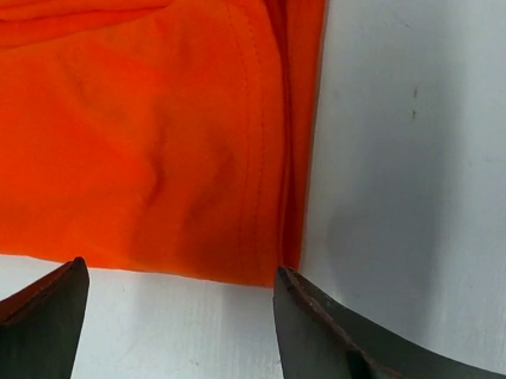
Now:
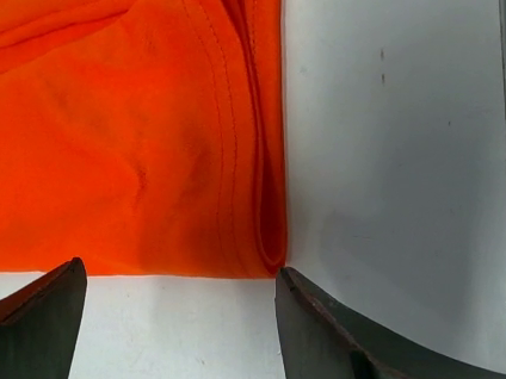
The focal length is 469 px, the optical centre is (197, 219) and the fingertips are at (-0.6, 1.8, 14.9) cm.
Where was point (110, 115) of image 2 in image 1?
[131, 108]
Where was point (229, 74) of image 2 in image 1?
[265, 88]
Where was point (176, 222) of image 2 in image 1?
[191, 223]
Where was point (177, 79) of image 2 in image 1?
[208, 84]
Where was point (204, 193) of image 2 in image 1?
[226, 199]
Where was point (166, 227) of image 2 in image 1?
[180, 227]
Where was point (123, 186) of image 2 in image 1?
[137, 181]
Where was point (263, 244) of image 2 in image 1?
[283, 255]
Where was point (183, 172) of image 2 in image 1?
[205, 175]
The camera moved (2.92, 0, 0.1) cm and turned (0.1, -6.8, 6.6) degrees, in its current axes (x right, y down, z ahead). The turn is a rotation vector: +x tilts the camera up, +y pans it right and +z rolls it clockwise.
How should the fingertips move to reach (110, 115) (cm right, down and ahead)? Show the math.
In image 1: (131, 108)
Lens distortion: small
With the camera's turn undone = (131, 108) rotated by (-0.1, 6.8, -6.6) degrees = (175, 115)
Shift in x = 175 - 110 = 65 px
Pixels from centre = 175 - 197 = -22 px
Depth = (focal length * move right - pixels from centre * move ahead) / shift = (469 * 2.92 - (-22) * 0.1) / 65 = (1369.48 - (-2.2)) / 65 = 1371.68 / 65 = 21.1 cm
Right of the camera = (x - centre x) * depth / focal length = (110 - 197) * 21.1 / 469 = -3.9 cm
Down from the camera = (y - centre y) * depth / focal length = (115 - 219) * 21.1 / 469 = -4.7 cm
Offset = (right, down, depth) - fingertips = (-3.9, -4.7, 21.1) - (-0.6, 1.8, 14.9) = (-3.3, -6.5, 6.2) cm
Would closing now pinch that exact spot? no
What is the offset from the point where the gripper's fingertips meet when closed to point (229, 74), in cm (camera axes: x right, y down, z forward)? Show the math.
In image 1: (265, 88)
Lens distortion: small
With the camera's turn undone = (265, 88) rotated by (-0.1, 6.8, -6.6) degrees = (307, 76)
Shift in x = 307 - 229 = 78 px
Pixels from centre = 307 - 197 = 110 px
Depth = (focal length * move right - pixels from centre * move ahead) / shift = (469 * 2.92 - 110 * 0.1) / 78 = (1369.48 - 11) / 78 = 1358.48 / 78 = 17.4 cm
Right of the camera = (x - centre x) * depth / focal length = (229 - 197) * 17.4 / 469 = 1.2 cm
Down from the camera = (y - centre y) * depth / focal length = (74 - 219) * 17.4 / 469 = -5.4 cm
Offset = (right, down, depth) - fingertips = (1.2, -5.4, 17.4) - (-0.6, 1.8, 14.9) = (1.8, -7.2, 2.5) cm
Would closing now pinch that exact spot? no
